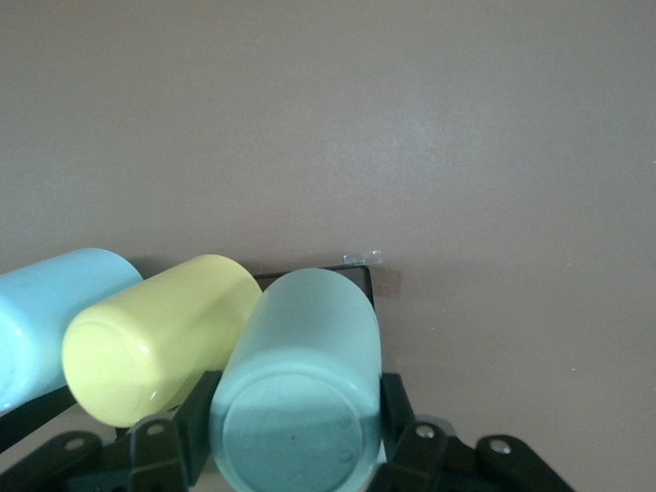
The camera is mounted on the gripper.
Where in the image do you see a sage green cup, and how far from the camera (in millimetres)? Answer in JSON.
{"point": [302, 394], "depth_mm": 120}

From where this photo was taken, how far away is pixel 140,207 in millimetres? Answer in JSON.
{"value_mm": 327}

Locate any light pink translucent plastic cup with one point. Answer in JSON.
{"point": null}

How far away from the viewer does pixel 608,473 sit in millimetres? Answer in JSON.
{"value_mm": 329}

